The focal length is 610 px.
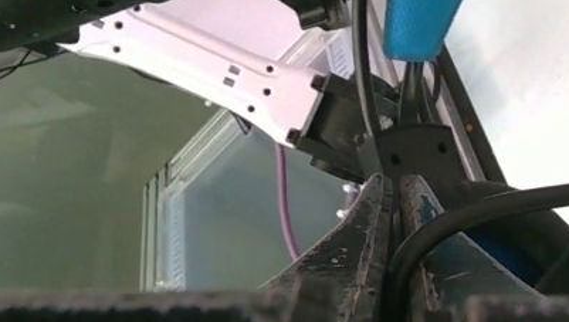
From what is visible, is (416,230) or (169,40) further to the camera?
(169,40)

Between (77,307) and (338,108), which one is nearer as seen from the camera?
(77,307)

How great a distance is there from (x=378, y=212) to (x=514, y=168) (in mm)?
423

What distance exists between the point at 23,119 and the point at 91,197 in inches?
15.45

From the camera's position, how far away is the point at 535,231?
0.23 meters

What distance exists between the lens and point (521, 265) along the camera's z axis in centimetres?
22.1

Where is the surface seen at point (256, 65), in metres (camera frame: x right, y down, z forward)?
(-0.021, -0.075, 0.490)

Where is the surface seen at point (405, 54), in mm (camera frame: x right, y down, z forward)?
(49, -43, 244)

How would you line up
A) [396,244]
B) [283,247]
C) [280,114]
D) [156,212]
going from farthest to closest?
[156,212], [283,247], [280,114], [396,244]

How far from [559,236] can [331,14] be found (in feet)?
0.40

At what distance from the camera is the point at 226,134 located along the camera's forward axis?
935mm

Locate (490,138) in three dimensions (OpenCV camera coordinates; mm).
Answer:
(185, -20, 529)

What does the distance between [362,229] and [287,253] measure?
62.5 centimetres

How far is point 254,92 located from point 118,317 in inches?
17.77

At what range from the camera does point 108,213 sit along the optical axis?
265.2 cm

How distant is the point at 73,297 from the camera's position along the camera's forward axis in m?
0.04

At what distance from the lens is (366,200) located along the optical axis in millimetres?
121

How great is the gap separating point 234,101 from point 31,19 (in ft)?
0.92

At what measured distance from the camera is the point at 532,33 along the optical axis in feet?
1.71

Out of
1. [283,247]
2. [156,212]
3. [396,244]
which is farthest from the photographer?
[156,212]

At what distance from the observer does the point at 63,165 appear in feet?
8.42

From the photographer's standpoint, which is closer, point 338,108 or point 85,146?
point 338,108

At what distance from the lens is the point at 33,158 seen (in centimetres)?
251.1
